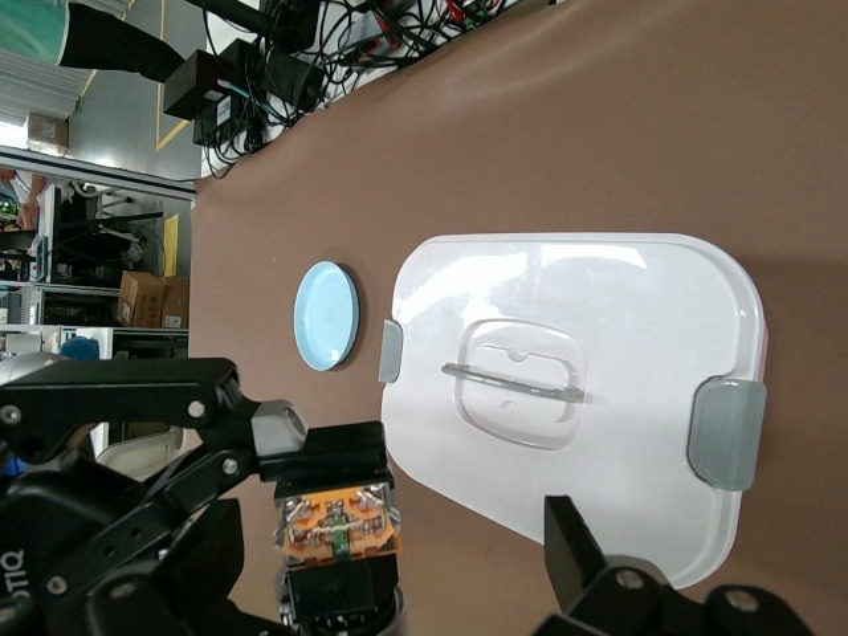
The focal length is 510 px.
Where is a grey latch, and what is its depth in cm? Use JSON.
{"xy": [729, 411], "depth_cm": 29.9}
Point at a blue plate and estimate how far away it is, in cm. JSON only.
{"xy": [327, 301], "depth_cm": 87.3}
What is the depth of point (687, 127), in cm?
47.4
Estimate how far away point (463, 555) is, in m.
0.641
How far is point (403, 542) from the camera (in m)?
0.719
